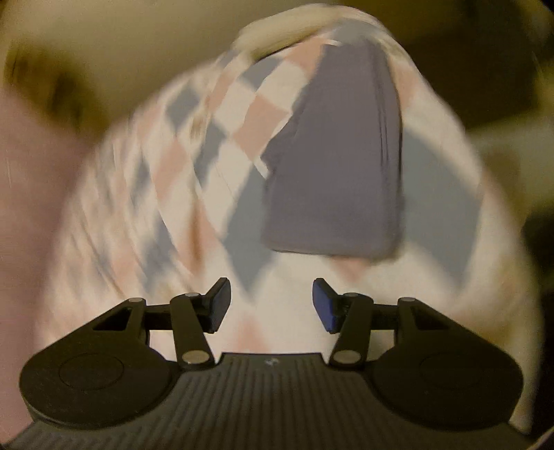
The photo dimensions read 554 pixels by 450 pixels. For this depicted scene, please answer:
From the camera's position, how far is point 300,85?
487 mm

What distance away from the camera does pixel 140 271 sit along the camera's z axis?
500 mm

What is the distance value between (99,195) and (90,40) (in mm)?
1417

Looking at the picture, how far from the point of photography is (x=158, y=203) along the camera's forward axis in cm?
56.9

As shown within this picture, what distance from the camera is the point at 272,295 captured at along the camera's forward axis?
30.6 cm

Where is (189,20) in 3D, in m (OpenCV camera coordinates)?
(-0.550, -1.332, 1.264)

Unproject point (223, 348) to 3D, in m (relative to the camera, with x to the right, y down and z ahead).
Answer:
(-0.066, 0.171, 0.314)

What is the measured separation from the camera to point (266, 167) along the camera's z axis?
16.02 inches

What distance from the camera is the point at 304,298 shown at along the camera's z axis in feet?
0.926

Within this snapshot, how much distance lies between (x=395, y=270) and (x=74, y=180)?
84.89 inches

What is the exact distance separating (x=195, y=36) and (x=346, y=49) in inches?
59.55

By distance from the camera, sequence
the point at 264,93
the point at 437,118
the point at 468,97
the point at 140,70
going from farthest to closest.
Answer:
the point at 140,70 → the point at 468,97 → the point at 264,93 → the point at 437,118

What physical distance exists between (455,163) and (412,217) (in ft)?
0.316

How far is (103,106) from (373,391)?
2.525 metres

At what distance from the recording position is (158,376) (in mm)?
51

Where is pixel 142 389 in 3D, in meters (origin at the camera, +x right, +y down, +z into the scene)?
(-0.030, 0.039, 0.045)

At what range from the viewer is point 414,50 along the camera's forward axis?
1.115 m

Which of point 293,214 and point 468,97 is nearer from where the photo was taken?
point 293,214

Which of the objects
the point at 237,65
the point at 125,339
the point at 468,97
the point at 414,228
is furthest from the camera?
the point at 468,97

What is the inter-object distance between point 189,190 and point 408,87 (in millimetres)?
458

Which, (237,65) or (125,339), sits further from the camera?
(237,65)

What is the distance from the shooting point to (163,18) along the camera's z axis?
120.7 cm

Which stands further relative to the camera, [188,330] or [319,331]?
[319,331]
